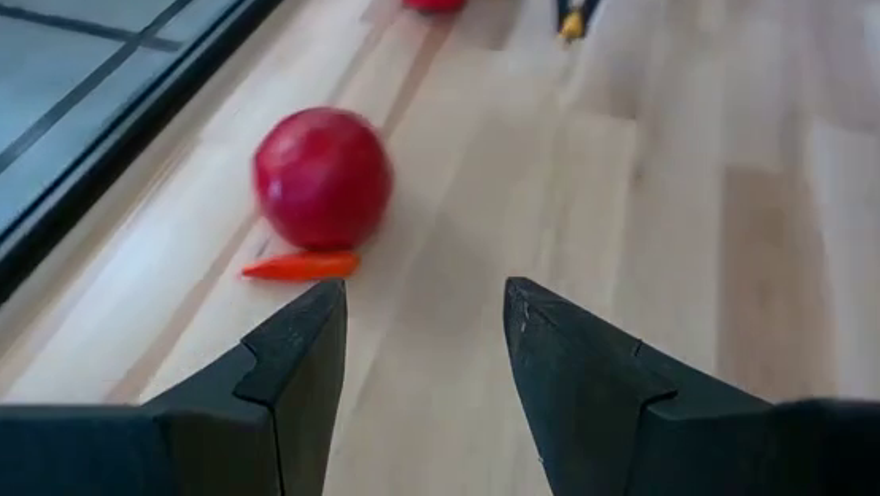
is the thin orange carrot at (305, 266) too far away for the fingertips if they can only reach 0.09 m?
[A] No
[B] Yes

B

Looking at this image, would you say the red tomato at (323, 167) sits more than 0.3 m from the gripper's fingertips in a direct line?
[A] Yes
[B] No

B

